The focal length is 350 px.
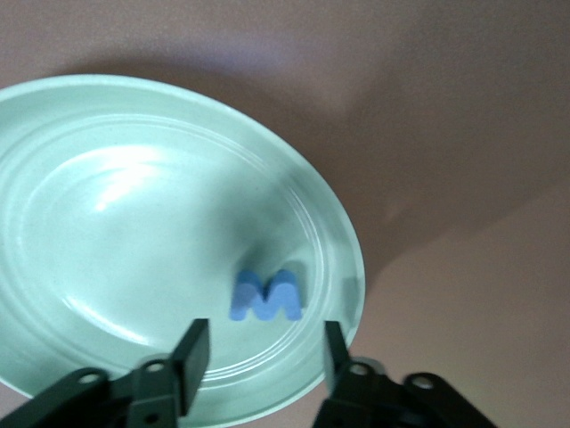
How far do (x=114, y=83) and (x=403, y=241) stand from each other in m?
0.144

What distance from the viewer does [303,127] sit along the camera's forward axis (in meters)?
0.148

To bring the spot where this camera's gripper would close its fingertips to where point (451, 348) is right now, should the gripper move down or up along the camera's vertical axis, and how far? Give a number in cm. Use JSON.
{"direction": "down", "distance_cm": 2.0}

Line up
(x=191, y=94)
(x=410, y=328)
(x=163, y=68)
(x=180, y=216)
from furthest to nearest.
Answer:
1. (x=410, y=328)
2. (x=180, y=216)
3. (x=163, y=68)
4. (x=191, y=94)

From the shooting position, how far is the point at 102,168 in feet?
0.496

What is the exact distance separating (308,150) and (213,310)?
4.03 inches

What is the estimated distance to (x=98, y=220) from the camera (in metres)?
0.164

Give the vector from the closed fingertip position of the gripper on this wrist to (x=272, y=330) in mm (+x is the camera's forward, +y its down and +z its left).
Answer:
(32, 2, -2)

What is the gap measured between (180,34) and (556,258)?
21.4cm

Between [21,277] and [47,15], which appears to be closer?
[47,15]

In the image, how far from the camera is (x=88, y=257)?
17.4 centimetres

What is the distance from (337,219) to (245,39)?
7.9 cm

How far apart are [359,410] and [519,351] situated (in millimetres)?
188

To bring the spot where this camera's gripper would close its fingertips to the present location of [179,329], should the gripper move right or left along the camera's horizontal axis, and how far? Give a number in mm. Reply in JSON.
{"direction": "left", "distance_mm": 52}

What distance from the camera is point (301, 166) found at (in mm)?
127

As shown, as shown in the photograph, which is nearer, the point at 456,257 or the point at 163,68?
the point at 163,68

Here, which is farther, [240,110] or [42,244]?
[42,244]

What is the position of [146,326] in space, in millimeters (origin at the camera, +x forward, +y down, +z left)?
(197, 62, 81)

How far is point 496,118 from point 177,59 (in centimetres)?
13.5

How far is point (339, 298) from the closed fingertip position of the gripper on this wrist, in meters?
0.043

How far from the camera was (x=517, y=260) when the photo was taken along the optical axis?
185 mm

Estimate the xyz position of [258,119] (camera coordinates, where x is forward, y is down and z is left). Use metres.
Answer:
(0.146, -0.042, 0.012)

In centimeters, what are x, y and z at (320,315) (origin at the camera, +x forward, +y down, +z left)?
(18.5, 5.2, -1.7)

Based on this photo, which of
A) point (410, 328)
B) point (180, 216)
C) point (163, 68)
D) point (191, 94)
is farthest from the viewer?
point (410, 328)

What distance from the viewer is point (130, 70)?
0.447ft

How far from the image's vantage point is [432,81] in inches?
5.53

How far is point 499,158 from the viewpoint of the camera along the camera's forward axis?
157mm
